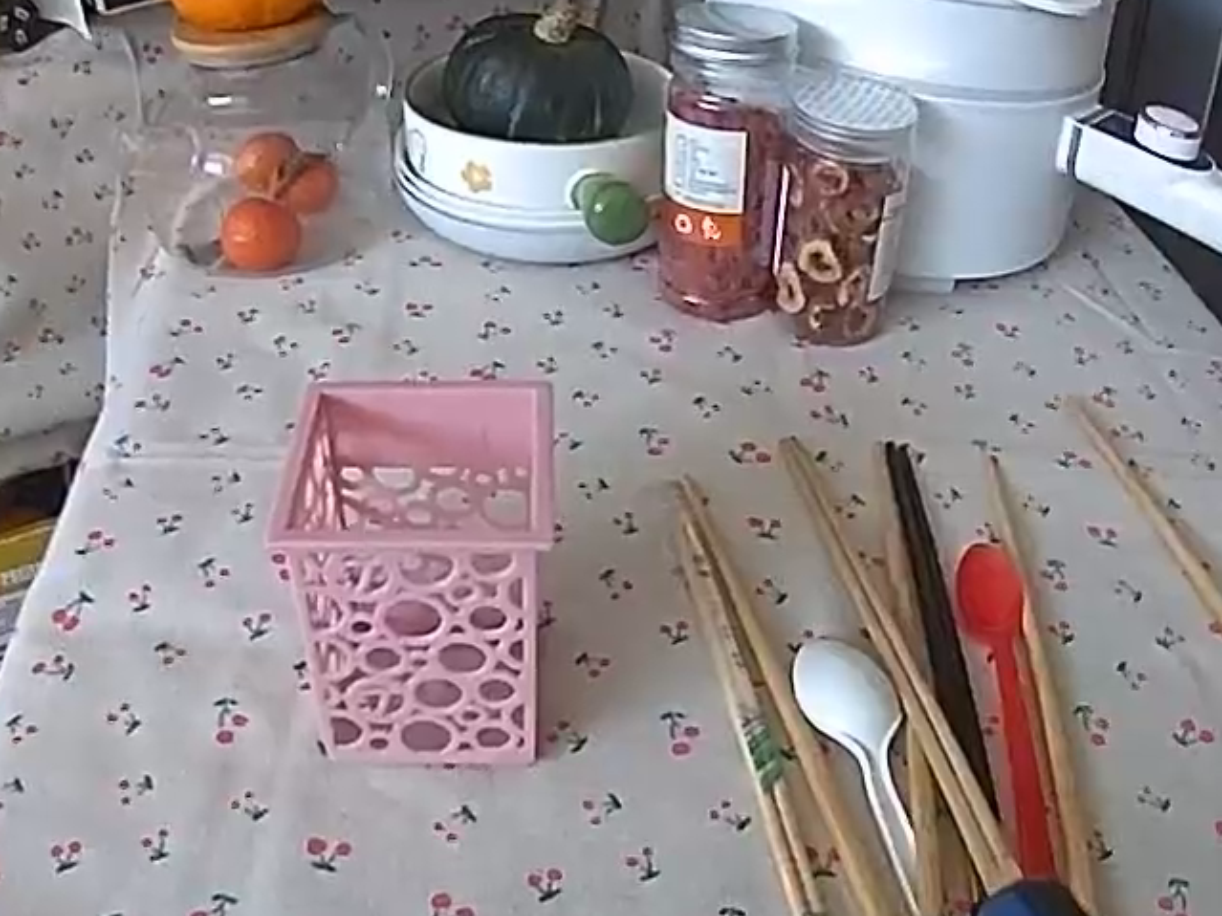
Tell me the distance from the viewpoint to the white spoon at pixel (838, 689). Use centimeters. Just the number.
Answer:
37.2
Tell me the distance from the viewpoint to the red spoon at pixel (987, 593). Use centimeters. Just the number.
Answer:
41.0
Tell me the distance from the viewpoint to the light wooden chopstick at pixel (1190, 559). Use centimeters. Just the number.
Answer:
41.8
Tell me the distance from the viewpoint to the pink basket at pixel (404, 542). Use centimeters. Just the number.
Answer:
30.6
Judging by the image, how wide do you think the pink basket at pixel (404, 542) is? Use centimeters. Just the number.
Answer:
7.0
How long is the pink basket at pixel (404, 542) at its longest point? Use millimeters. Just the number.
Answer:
118
